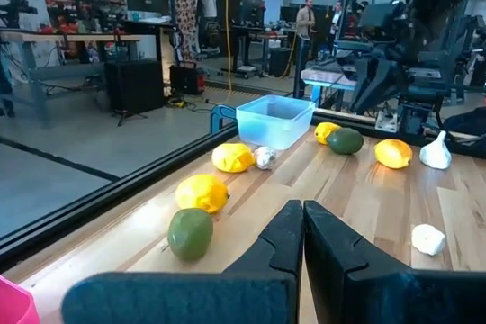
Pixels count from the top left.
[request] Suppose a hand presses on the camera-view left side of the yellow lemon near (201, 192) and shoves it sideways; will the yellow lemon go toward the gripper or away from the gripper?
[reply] toward the gripper
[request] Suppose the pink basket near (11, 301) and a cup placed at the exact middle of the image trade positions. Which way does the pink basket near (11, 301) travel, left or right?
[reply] right
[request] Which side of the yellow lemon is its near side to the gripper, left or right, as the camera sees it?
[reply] right
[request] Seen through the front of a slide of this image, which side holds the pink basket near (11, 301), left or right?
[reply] left
